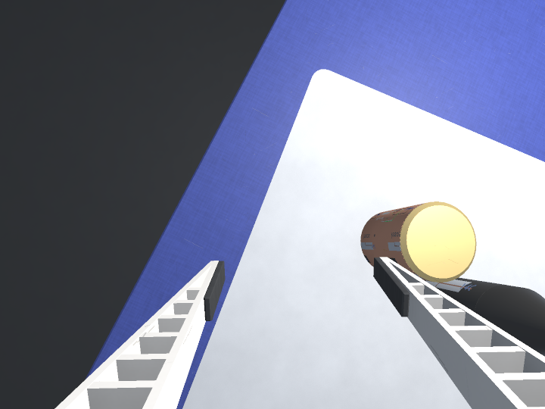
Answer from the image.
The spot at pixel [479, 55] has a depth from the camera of 18.6 inches.
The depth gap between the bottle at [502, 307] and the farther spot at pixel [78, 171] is 32.2 inches.
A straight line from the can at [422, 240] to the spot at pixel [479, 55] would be 12.2 inches long.
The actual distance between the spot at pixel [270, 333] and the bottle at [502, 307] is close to 9.1 inches.
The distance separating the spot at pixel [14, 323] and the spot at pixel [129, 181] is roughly 20.9 inches.
